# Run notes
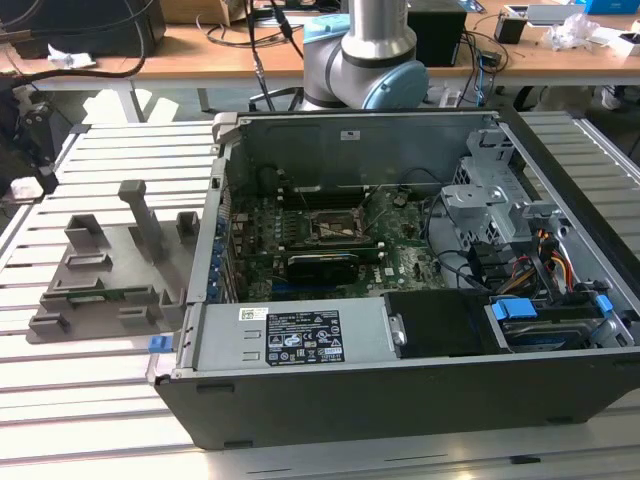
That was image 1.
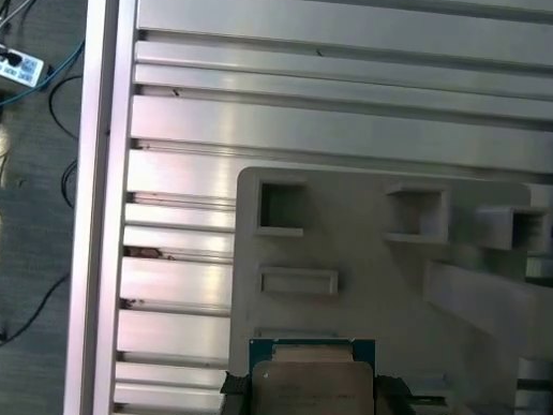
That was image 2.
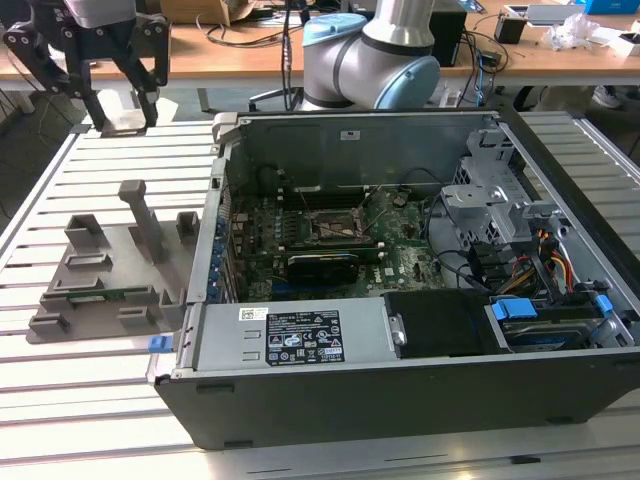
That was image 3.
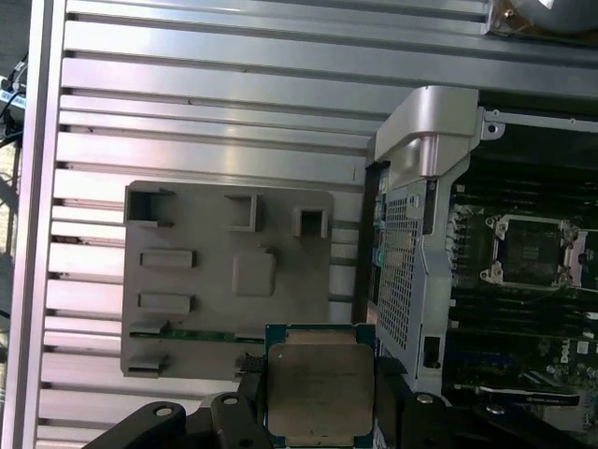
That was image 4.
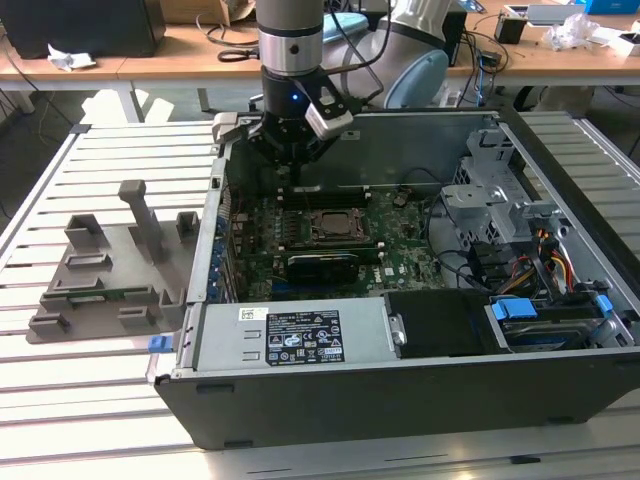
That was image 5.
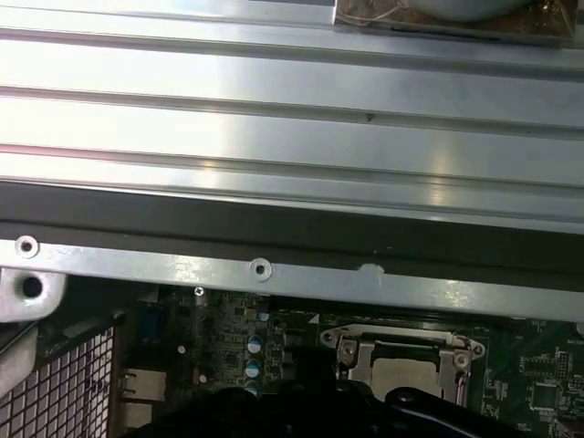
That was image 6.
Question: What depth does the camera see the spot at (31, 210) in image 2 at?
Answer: 1.137 m

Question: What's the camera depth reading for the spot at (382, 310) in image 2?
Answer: 0.307 m

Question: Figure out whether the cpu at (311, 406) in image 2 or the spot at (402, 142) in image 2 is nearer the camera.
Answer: The cpu at (311, 406) in image 2

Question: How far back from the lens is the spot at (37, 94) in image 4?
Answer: 0.390 m

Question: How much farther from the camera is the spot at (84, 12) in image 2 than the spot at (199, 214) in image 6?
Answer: 1.074 m

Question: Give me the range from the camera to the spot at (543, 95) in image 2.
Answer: 0.317 m

